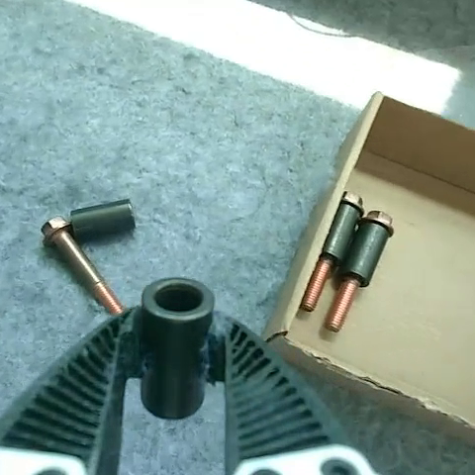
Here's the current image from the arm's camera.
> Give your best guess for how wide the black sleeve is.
17 mm
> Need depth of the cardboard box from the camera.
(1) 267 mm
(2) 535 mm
(1) 267 mm
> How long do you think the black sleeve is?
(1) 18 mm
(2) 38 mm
(2) 38 mm
